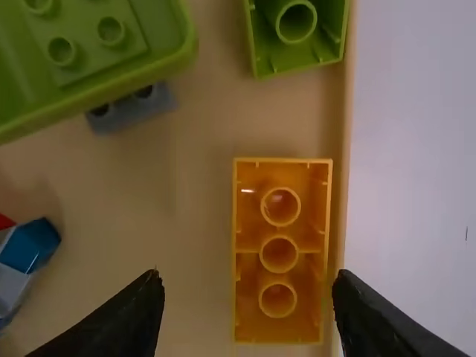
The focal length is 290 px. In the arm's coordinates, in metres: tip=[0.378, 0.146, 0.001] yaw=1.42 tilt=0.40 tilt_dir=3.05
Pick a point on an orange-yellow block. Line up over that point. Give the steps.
Orange-yellow block: at (279, 249)
Going straight down, the gripper lands at: (246, 280)
Gap right in the image ≈ 0.012 m
Gap up in the image ≈ 0.011 m
Image right, in the arm's axes = (cos(yaw), sin(yaw)) = (cos(1.42), sin(1.42)) = (0.150, 0.989)
Image up, in the arm's axes = (-sin(yaw), cos(yaw)) = (-0.989, 0.150)
Move = gap right · image right + gap up · image up = 0.012 · (0.150, 0.989) + 0.011 · (-0.989, 0.150) = (-0.009, 0.014) m
New position = tip + move = (0.378, 0.146) + (-0.009, 0.014) = (0.369, 0.160) m
Length of the move = √((-0.009)² + 0.014²) = 0.017 m
Lined up to begin with (within 0.02 m)? 0.017 < 0.02, so yes
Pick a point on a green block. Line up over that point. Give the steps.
Green block: at (299, 38)
Going straight down, the gripper lands at: (246, 280)
Gap right in the image ≈ 0.019 m
Gap up in the image ≈ 0.081 m
Image right, in the arm's axes = (cos(yaw), sin(yaw)) = (cos(1.42), sin(1.42)) = (0.150, 0.989)
Image up, in the arm's axes = (-sin(yaw), cos(yaw)) = (-0.989, 0.150)
Move = gap right · image right + gap up · image up = 0.019 · (0.150, 0.989) + 0.081 · (-0.989, 0.150) = (-0.077, 0.031) m
New position = tip + move = (0.378, 0.146) + (-0.077, 0.031) = (0.301, 0.177) m
Length of the move = √((-0.077)² + 0.031²) = 0.083 m
Lined up to begin with (within 0.02 m)? 0.083 ≥ 0.02, so no
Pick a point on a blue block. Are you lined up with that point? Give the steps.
Blue block: at (32, 244)
Going straight down, the gripper lands at: (246, 280)
Gap right in the image ≈ -0.078 m
Gap up in the image ≈ 0.011 m
Image right, in the arm's axes = (cos(yaw), sin(yaw)) = (cos(1.42), sin(1.42)) = (0.150, 0.989)
Image up, in the arm's axes = (-sin(yaw), cos(yaw)) = (-0.989, 0.150)
Move = gap right · image right + gap up · image up = -0.078 · (0.150, 0.989) + 0.011 · (-0.989, 0.150) = (-0.023, -0.075) m
New position = tip + move = (0.378, 0.146) + (-0.023, -0.075) = (0.355, 0.071) m
Length of the move = √((-0.023)² + (-0.075)²) = 0.078 m
Lined up (within 0.02 m)? 0.078 ≥ 0.02, so no
